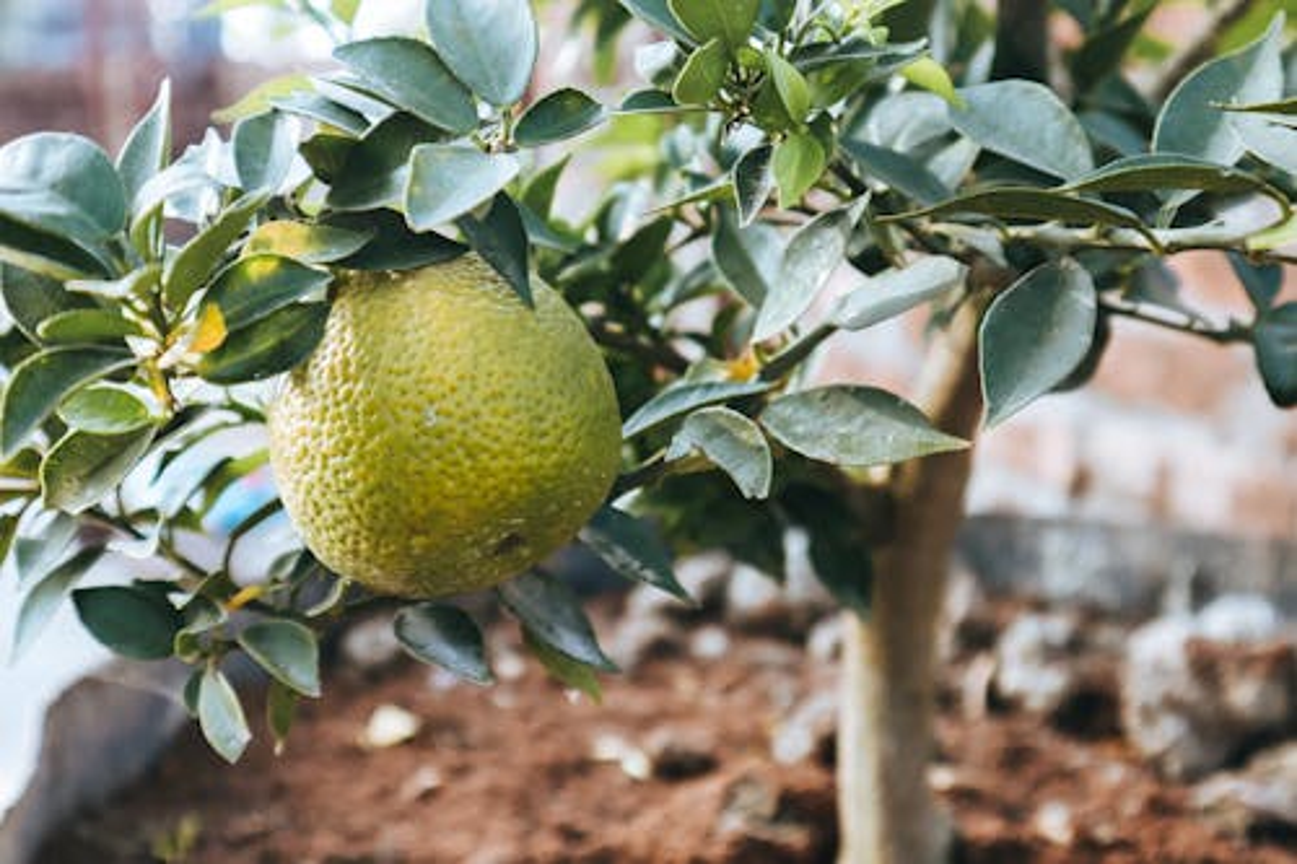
### Looking at this photo, what's the depth of the green leaf at x=1038, y=208?
I'd estimate 55.1 cm.

### How far into the scene is the green citrus fruit, counting from the camera?
Maybe 55.7 cm.

### the depth at the surface at x=610, y=286?
It's about 75.0 cm away.

